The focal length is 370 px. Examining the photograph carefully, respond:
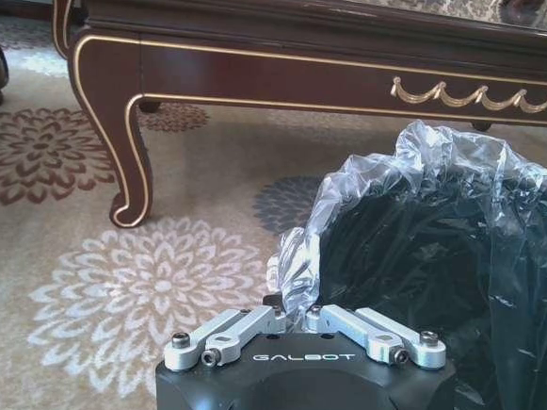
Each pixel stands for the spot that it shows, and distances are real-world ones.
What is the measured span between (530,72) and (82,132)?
1.244 m

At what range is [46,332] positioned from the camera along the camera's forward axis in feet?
1.990

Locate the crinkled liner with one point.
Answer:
[441,187]

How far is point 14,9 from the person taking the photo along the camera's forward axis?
2.211 meters

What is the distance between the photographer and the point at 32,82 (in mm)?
1469

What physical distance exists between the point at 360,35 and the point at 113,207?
0.625m

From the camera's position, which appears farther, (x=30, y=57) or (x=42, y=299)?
(x=30, y=57)

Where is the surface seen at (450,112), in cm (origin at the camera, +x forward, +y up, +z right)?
(85.1, 21.0, 40.4)

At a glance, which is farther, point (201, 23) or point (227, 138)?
point (227, 138)

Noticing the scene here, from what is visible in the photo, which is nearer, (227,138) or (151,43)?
(151,43)

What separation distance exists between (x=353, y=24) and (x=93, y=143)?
85.2cm

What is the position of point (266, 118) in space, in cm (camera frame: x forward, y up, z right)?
(152.6, 35.3, -2.7)

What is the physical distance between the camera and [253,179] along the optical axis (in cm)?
111.0

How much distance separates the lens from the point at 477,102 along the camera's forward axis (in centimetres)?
85.1

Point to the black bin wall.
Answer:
(412, 258)

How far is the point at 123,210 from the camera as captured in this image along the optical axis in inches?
32.50

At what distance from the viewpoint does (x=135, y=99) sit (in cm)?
68.9

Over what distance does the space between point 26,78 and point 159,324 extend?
1352 mm

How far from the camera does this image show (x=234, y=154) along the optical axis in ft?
4.022
